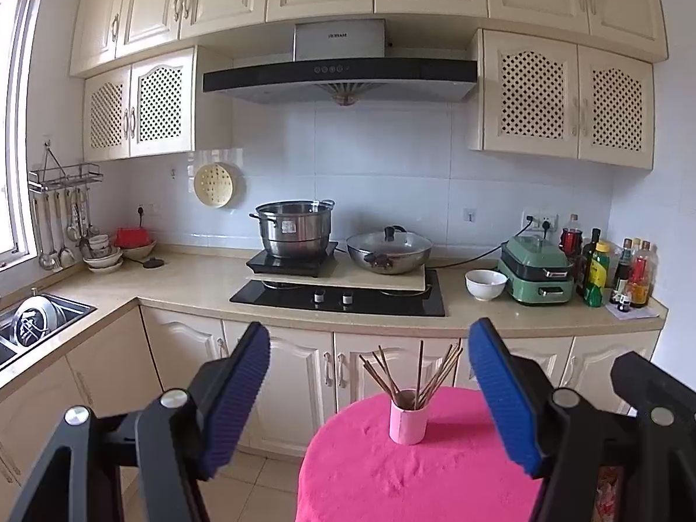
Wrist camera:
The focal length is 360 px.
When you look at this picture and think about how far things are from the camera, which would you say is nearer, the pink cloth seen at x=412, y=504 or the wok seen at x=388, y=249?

pink cloth

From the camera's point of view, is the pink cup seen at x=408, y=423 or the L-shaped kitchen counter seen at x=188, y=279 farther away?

L-shaped kitchen counter

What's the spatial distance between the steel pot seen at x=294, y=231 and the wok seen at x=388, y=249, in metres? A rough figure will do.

0.34

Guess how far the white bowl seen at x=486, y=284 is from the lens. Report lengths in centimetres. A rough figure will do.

132

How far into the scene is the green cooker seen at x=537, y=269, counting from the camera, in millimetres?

1148

